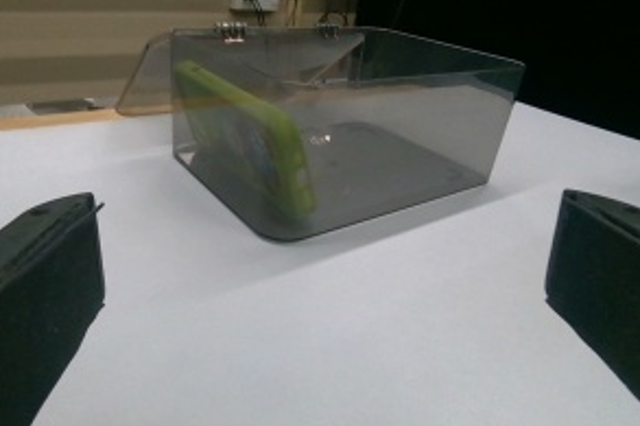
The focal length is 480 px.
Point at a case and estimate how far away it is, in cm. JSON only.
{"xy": [339, 121], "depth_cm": 26.6}
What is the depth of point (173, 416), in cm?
17.7
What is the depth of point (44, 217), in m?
0.081
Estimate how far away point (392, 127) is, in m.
0.292
